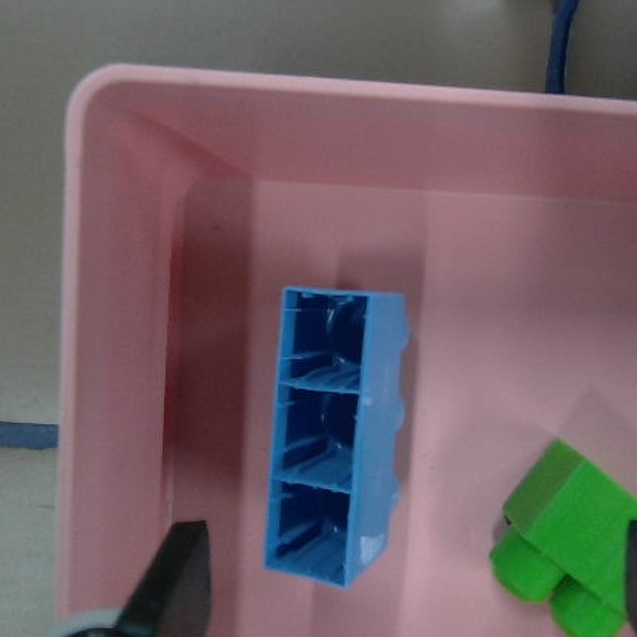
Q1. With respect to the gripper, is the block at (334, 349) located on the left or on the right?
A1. Left for the block at (334, 349).

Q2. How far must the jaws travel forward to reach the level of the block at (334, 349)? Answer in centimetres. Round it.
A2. Still 11 cm.

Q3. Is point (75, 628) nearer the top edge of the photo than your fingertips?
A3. No.

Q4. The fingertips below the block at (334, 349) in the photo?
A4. Yes.

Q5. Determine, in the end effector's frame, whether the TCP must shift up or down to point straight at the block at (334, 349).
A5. Move the gripper up.

